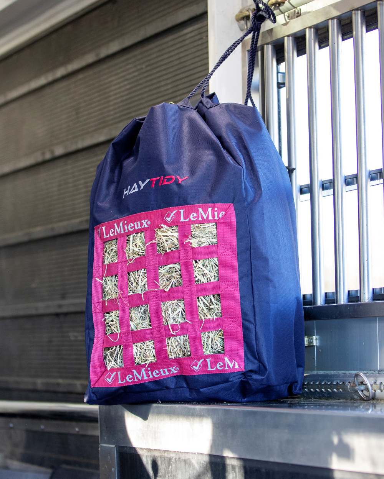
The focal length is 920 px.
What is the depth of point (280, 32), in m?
2.77
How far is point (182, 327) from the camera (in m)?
2.12
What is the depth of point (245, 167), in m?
2.23
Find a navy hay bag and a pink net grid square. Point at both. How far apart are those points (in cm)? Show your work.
Navy hay bag: at (194, 258), depth ~ 213.1 cm
Pink net grid square: at (169, 295), depth ~ 214.4 cm
Gap in the image plane ~ 10.5 cm
Depth gap = 214.4 - 213.1 = 1.3 cm
Total distance = sqrt(gap in the image plane**2 + depth gap**2) = sqrt(10.5**2 + 1.3**2) = 10.6 cm
